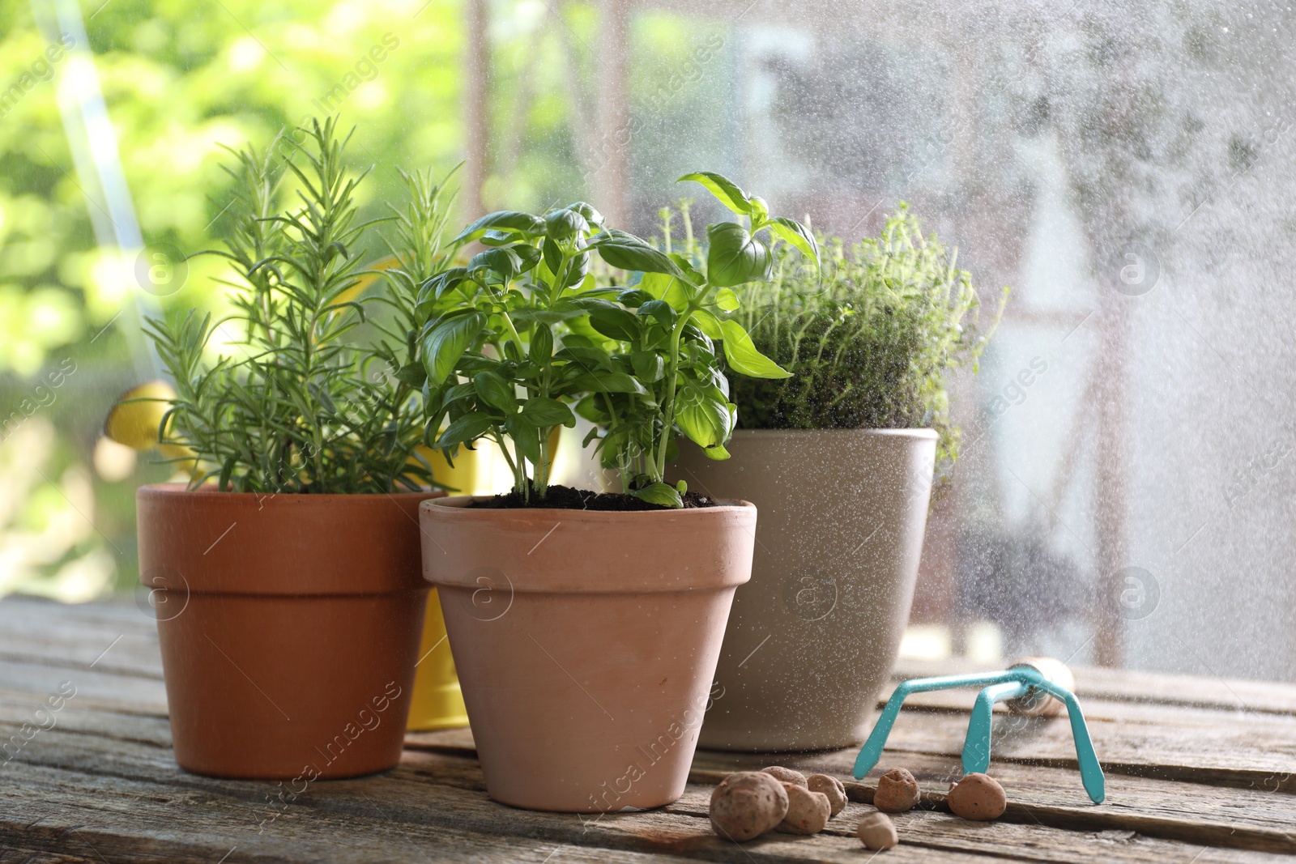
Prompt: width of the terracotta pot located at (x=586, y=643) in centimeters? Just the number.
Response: 11.2

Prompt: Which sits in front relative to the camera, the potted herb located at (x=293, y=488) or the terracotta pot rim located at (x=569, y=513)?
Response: terracotta pot rim

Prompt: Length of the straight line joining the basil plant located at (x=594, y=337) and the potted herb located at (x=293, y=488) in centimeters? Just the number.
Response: 14.6

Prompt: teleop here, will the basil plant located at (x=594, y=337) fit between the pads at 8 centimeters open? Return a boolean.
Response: false

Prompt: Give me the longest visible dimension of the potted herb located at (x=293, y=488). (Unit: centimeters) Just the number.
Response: 26.7

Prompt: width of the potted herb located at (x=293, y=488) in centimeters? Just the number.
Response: 11.9

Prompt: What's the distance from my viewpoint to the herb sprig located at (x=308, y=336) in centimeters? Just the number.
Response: 66.8

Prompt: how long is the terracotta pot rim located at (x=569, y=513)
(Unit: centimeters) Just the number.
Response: 12.7

